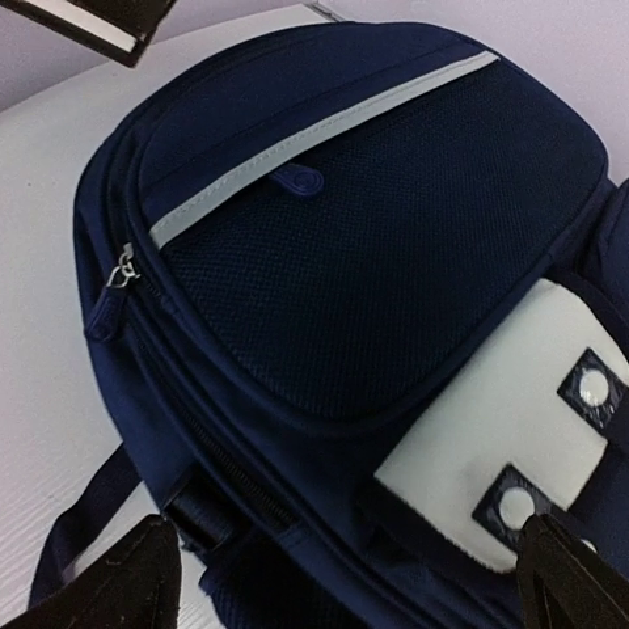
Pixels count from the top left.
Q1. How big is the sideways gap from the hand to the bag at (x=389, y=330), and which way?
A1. right 0.9 cm

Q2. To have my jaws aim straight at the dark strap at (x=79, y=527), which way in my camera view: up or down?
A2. down

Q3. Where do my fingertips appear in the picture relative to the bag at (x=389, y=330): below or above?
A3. below

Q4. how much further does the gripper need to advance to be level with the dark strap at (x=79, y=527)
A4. 6.8 cm

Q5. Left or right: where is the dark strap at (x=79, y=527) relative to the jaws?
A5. left

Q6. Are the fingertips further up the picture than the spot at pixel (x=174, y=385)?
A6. no

